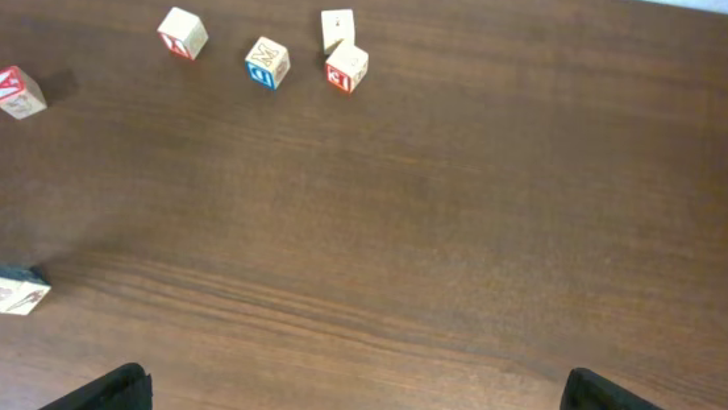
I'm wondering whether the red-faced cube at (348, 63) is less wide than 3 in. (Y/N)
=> Y
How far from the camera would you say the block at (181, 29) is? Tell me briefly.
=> That's 16.2 in.
